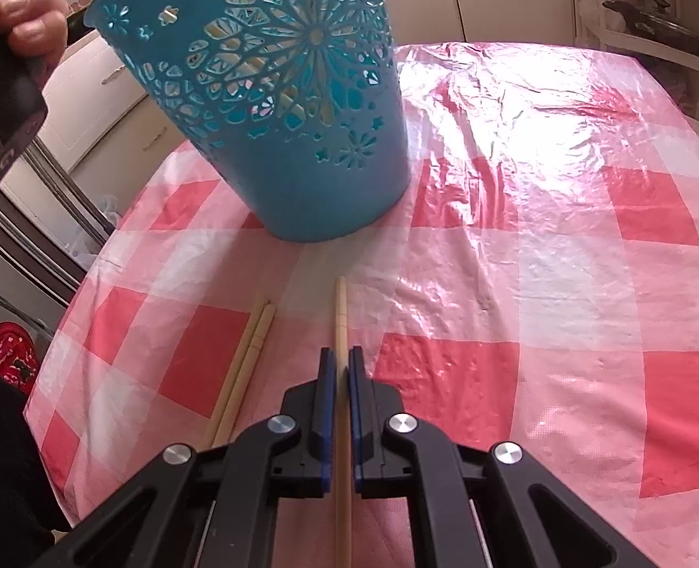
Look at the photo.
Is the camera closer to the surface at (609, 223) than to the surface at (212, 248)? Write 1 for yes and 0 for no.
1
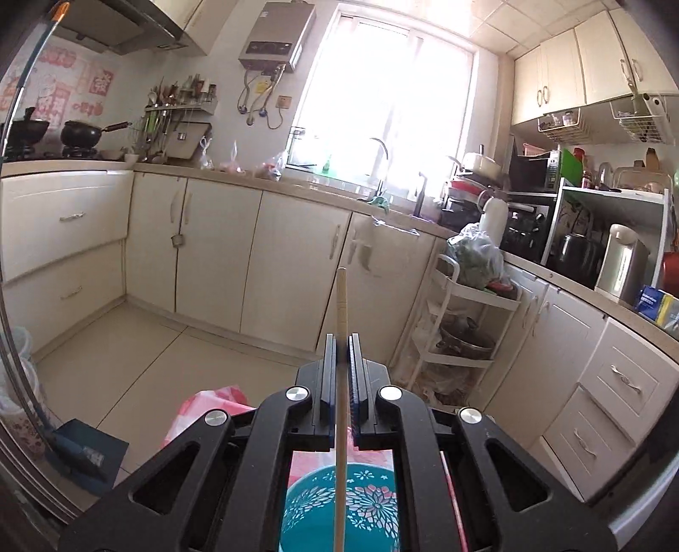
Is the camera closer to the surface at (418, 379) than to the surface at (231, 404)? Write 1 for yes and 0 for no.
0
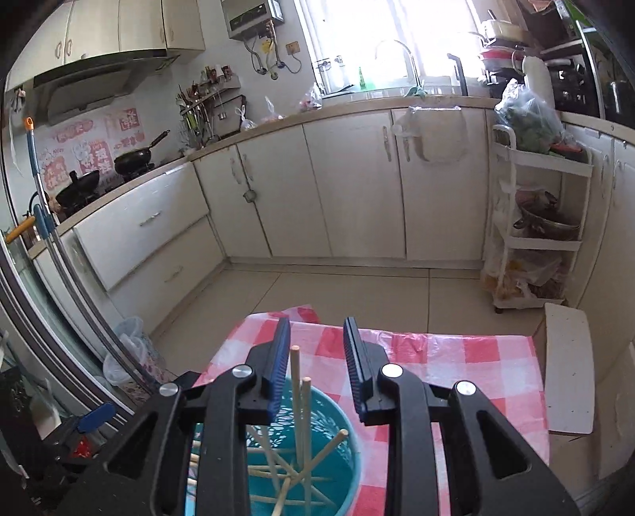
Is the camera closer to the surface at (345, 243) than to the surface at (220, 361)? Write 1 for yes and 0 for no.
0
